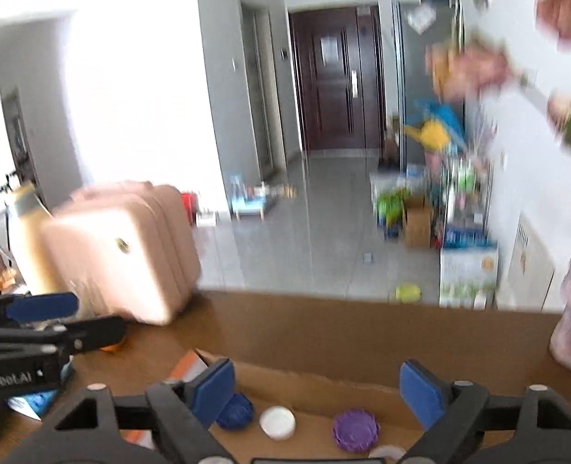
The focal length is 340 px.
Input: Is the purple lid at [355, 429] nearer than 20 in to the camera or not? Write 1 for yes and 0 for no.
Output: 1
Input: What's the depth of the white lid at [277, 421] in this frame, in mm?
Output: approx. 366 mm
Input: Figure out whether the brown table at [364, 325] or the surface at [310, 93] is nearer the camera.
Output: the brown table at [364, 325]
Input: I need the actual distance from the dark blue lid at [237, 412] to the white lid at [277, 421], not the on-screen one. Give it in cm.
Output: approx. 5.4 cm
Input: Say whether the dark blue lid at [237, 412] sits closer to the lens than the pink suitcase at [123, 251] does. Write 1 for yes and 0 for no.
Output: 1
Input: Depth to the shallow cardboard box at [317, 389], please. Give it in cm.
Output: approx. 36.4 cm
